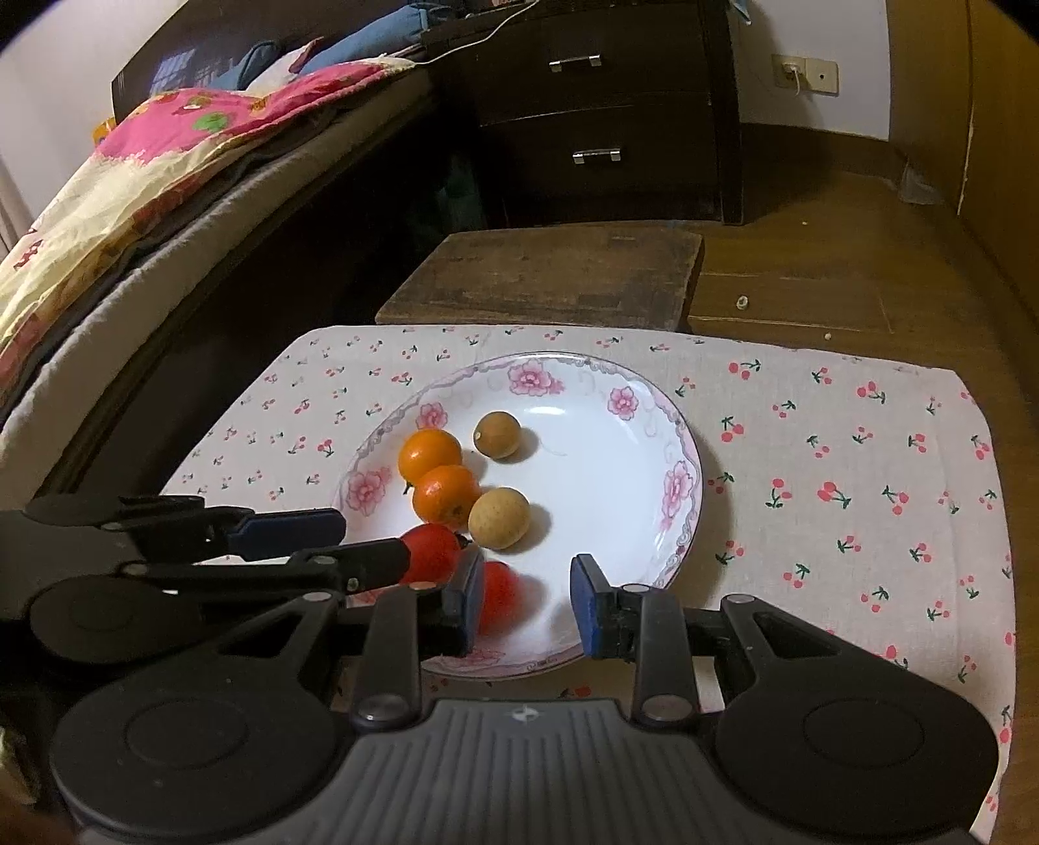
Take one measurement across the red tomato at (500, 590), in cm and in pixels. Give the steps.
Actual size ≈ 3.0 cm
Edge pixels: (497, 629), (503, 563)
Size in pixels = sqrt((503 - 497)^2 + (629 - 563)^2) = 66 px
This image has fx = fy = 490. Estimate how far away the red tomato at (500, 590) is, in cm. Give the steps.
Depth = focal length * actual size / size in pixels = 490 * 3.0 / 66 = 22.3 cm
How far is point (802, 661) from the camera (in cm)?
6.1
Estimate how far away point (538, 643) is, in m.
0.189
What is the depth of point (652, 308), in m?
0.336
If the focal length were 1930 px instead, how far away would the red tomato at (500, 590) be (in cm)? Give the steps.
Depth = focal length * actual size / size in pixels = 1930 * 3.0 / 66 = 87.7 cm
